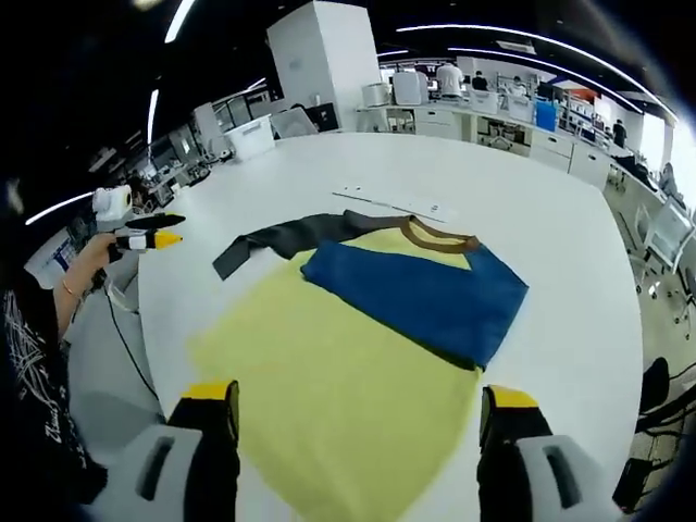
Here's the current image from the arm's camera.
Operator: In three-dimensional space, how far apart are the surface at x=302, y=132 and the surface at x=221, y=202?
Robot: 145.1 centimeters
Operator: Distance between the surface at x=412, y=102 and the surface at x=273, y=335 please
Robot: 247.4 centimeters
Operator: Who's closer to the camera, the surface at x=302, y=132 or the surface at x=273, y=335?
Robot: the surface at x=273, y=335
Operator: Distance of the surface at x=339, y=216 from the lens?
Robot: 44.3 centimeters
